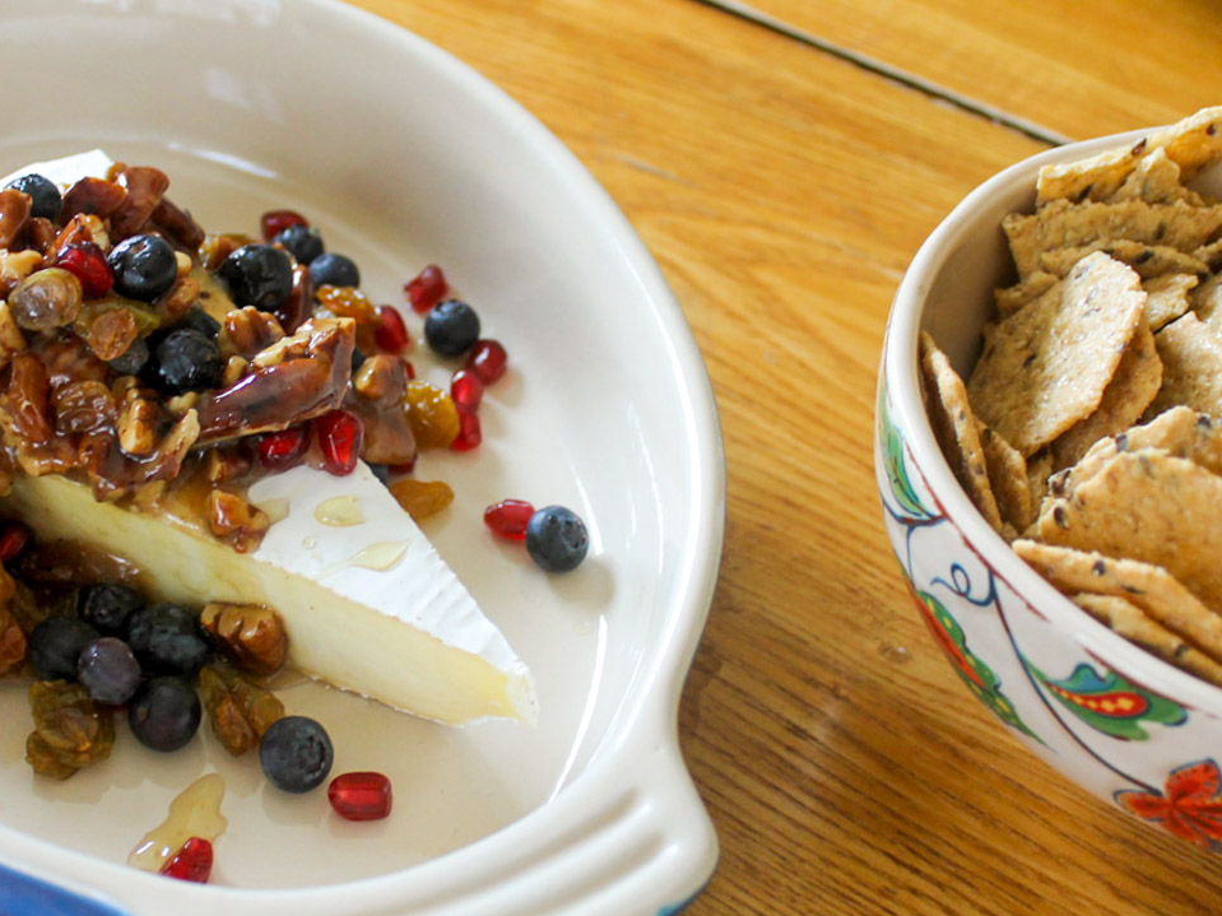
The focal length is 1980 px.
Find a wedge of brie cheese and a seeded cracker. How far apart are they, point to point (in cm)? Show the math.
Wedge of brie cheese: pixel (300, 561), depth ≈ 35.5 cm
Seeded cracker: pixel (1056, 353), depth ≈ 33.4 cm
Offset across the image ≈ 13.4 cm
Depth offset = 35.5 - 33.4 = 2.1 cm
Total distance = √(offset across the image² + depth offset²) = √(13.4² + 2.1²) = 13.6 cm
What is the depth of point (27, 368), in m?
0.351
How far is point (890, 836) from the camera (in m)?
0.341
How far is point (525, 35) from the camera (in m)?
0.475
